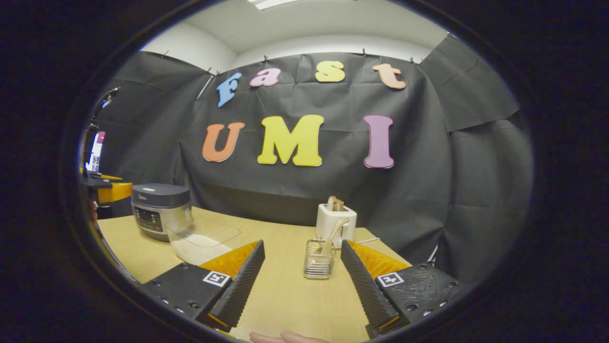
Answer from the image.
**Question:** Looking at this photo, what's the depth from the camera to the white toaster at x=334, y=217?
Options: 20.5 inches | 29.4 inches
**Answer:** 20.5 inches

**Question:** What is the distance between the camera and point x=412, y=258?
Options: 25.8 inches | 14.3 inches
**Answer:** 25.8 inches

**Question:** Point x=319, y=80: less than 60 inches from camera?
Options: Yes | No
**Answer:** Yes

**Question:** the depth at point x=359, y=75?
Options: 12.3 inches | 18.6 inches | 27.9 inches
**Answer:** 27.9 inches

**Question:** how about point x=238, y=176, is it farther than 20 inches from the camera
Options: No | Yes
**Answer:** Yes

